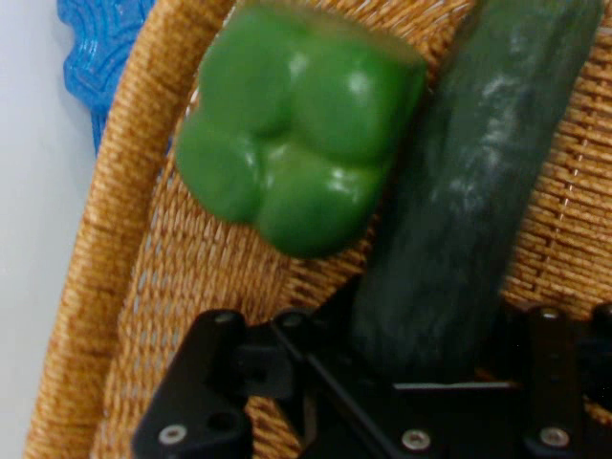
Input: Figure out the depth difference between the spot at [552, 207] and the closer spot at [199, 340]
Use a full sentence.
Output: The depth offset of the spot at [552, 207] relative to the spot at [199, 340] is 2.5cm.
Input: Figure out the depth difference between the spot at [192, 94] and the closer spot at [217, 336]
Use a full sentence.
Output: The depth offset of the spot at [192, 94] relative to the spot at [217, 336] is 2.6cm.
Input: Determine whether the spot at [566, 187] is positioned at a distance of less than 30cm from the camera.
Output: Yes
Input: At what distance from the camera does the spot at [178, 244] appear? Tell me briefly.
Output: The camera depth at the spot at [178, 244] is 18.0cm.
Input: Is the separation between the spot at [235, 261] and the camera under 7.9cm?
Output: No
